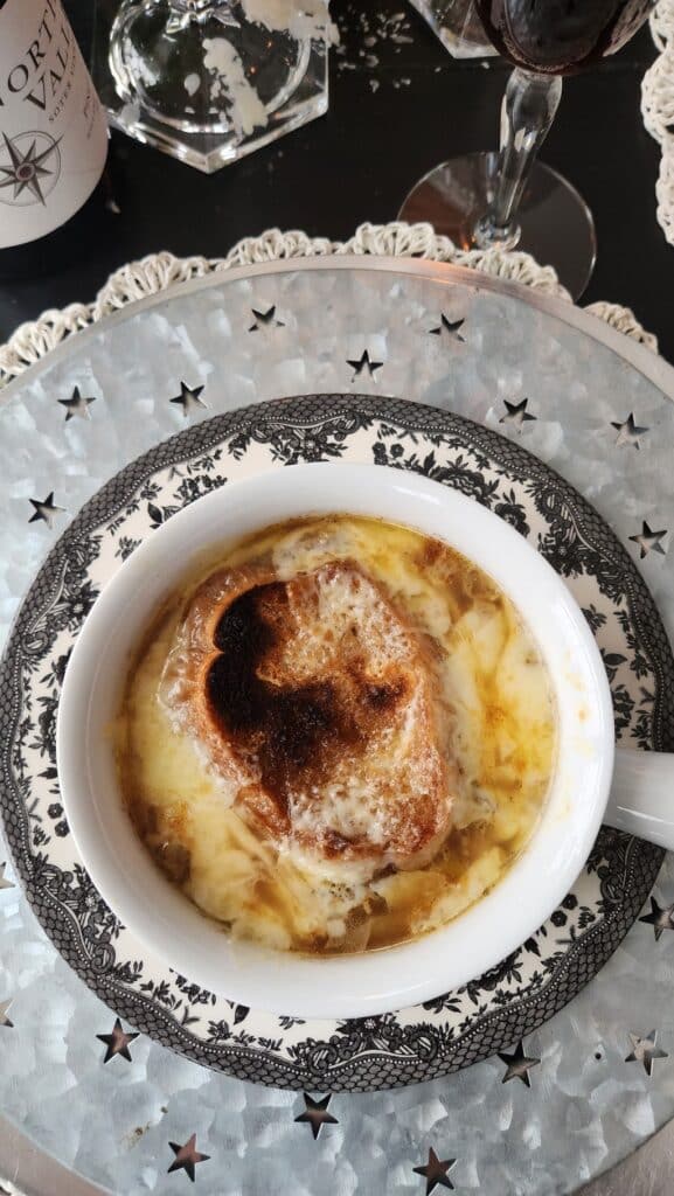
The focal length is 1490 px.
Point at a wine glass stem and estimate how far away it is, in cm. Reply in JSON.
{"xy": [516, 153], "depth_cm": 48.7}
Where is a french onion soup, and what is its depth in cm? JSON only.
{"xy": [334, 737], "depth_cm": 43.3}
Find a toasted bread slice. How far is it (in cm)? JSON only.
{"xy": [317, 714], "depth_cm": 43.4}
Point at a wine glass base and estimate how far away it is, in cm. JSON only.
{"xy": [537, 213], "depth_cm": 52.3}
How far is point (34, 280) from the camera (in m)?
0.513
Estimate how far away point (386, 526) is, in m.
0.436
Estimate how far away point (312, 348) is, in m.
0.478
